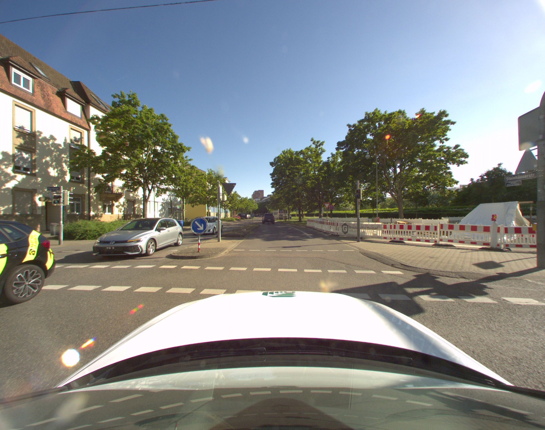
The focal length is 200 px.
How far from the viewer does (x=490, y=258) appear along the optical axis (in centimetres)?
660

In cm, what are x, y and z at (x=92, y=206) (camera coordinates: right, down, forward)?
(-2076, -80, 2303)

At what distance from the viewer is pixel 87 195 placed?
890 inches

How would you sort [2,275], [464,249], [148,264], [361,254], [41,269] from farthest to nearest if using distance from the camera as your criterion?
[464,249], [361,254], [148,264], [41,269], [2,275]

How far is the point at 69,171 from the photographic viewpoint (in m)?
20.7

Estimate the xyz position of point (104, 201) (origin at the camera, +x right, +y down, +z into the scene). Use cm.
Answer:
(-2098, -153, 2493)

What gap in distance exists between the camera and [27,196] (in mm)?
17277

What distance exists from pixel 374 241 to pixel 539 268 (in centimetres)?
606

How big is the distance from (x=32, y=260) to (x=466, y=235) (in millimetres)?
18612

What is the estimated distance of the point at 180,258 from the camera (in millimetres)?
7043

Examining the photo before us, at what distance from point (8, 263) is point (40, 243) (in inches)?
25.7

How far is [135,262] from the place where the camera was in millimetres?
6688

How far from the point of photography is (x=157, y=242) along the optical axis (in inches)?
327

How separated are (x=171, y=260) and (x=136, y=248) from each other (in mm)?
1547

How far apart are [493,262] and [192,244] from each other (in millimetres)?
11806

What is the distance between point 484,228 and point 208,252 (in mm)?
12070

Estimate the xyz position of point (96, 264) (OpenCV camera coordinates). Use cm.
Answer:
(-553, 154, 627)

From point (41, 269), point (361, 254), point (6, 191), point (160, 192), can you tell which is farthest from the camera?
point (160, 192)

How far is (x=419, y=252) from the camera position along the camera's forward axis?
7.79 metres

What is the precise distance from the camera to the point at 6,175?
15.8 metres

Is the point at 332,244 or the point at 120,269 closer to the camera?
the point at 120,269

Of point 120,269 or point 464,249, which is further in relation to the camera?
point 464,249

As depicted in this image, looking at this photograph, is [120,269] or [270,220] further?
[270,220]
